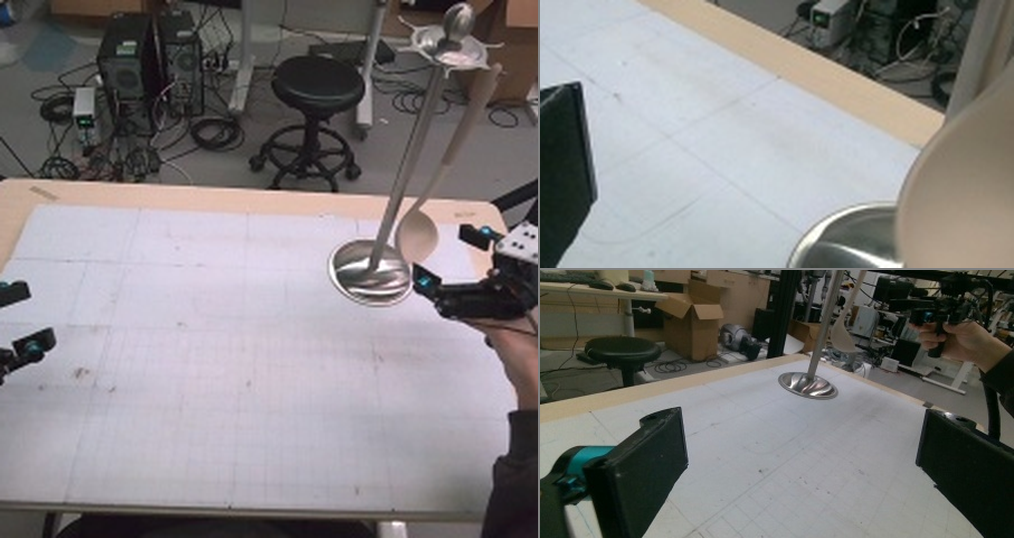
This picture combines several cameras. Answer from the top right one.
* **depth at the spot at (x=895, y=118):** 452 millimetres
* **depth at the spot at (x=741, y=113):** 443 millimetres
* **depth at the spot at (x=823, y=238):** 337 millimetres
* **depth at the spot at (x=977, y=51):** 201 millimetres
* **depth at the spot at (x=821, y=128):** 434 millimetres
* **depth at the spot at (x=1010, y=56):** 200 millimetres
